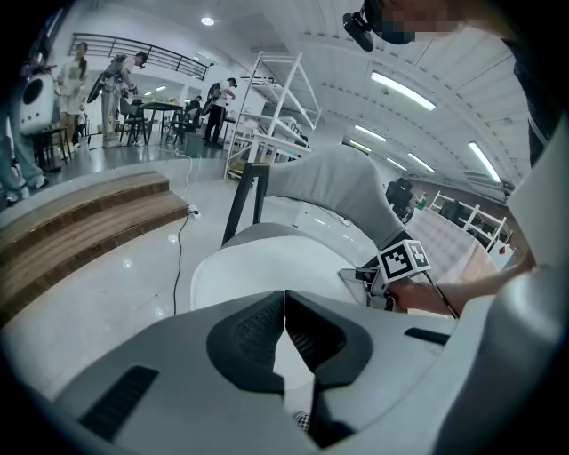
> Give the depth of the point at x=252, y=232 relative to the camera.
415 millimetres
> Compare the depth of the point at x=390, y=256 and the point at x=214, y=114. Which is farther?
The point at x=214, y=114
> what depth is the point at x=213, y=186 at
1624 millimetres
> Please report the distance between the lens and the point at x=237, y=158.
1963 millimetres
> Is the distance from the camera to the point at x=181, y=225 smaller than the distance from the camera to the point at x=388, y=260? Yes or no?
No
